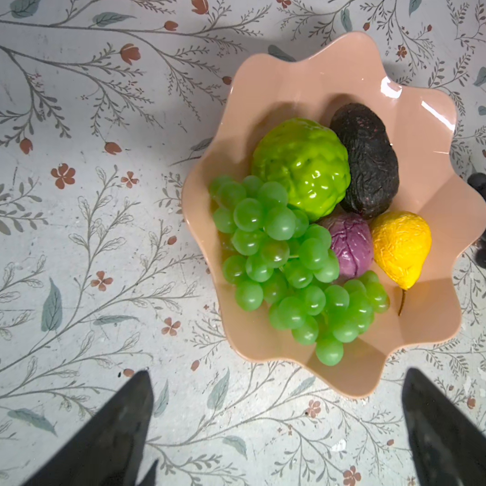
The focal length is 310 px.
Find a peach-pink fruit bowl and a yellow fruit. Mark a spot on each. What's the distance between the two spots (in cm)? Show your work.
Peach-pink fruit bowl: at (280, 90), depth ≈ 24.3 cm
Yellow fruit: at (399, 230), depth ≈ 24.9 cm
Gap across the image ≈ 14.0 cm
Depth gap = 24.9 - 24.3 = 0.6 cm
Distance = √(gap across the image² + depth gap²) = √(14.0² + 0.6²) = 14.0 cm
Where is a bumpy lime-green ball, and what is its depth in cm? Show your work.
Location: (301, 157)
Edges: (269, 132), (344, 195)
Span in the image = √((344 - 269)² + (195 - 132)²) = 98 px
Physical span ≈ 7.0 cm
Depth = focal length × physical span / span in the image = 310 × 7.0 / 98 = 22.1 cm
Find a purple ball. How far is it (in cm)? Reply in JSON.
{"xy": [347, 226], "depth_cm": 23.9}
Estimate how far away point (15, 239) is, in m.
0.22
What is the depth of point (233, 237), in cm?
18.8
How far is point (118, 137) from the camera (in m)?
0.25
